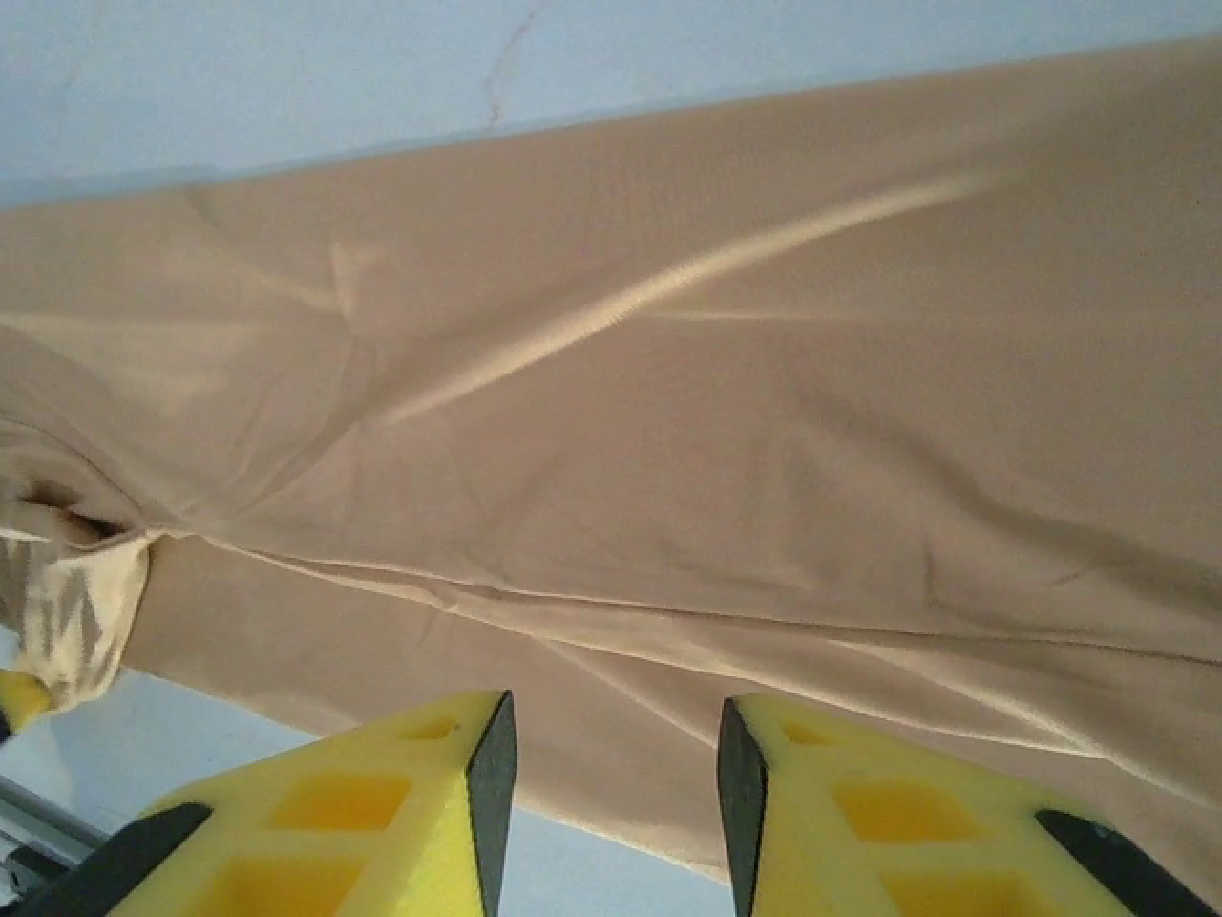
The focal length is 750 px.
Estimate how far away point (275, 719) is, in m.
0.310
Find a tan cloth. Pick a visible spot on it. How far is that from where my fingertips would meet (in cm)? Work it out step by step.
Where the fingertips would meet: at (618, 727), depth ≈ 9.4 cm
Tan cloth: at (812, 396), depth ≈ 17.7 cm
Forward = object depth − fingertip depth = 17.7 − 9.4 = 8.3 cm
Right of the fingertips ≈ 4.7 cm
Down from the fingertips ≈ -4.8 cm
Distance = √(forward² + right² + down²) = √(8.3² + 4.7² + (-4.8)²) = 10.7 cm
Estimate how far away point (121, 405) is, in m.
0.300
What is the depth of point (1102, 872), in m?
0.056
